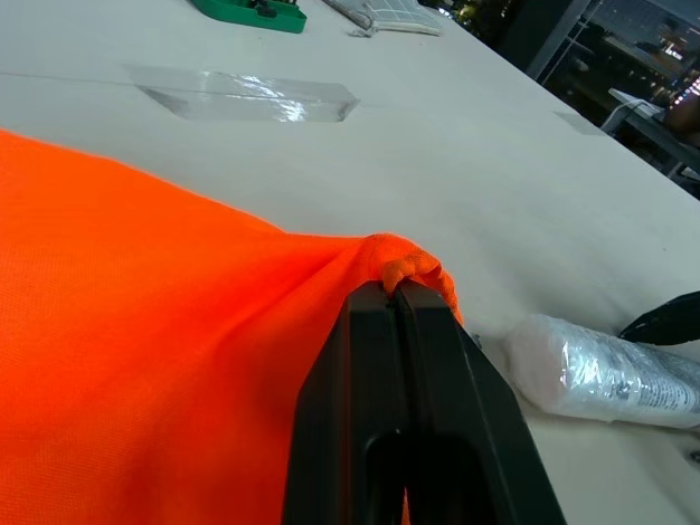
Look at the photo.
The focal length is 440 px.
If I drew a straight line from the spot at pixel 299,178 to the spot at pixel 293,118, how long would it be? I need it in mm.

70 mm

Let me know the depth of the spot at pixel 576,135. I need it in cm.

57 cm

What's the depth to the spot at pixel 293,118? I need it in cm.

29 cm

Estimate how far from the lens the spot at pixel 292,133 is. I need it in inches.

11 in

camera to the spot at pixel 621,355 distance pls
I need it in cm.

19 cm

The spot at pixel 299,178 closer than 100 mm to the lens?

No

